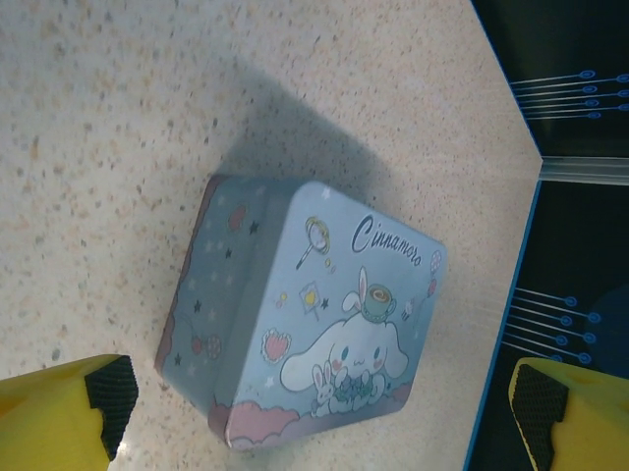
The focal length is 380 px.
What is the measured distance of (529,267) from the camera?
2.508 feet

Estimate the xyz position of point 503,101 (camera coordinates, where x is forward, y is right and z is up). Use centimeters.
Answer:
(53.9, 26.9, 19.0)

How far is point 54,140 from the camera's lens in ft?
0.535

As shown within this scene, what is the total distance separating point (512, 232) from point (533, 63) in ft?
0.911

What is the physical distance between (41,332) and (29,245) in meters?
0.040

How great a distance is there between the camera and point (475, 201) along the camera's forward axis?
0.519m

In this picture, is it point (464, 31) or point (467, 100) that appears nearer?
point (464, 31)

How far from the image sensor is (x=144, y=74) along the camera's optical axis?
18.5 cm

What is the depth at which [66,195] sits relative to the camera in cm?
17.0

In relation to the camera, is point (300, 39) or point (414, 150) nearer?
point (300, 39)

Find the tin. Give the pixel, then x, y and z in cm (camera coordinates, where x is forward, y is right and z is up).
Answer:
(324, 294), at (19.5, 0.5, -3.0)

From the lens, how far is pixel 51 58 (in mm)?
158

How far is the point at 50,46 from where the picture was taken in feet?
0.514

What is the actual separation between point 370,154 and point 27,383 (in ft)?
0.956

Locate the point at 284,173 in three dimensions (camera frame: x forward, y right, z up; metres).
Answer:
(0.261, -0.020, 0.042)

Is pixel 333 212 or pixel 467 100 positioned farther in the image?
pixel 467 100

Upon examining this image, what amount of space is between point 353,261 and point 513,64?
48.4cm

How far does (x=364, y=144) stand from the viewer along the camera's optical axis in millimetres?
320
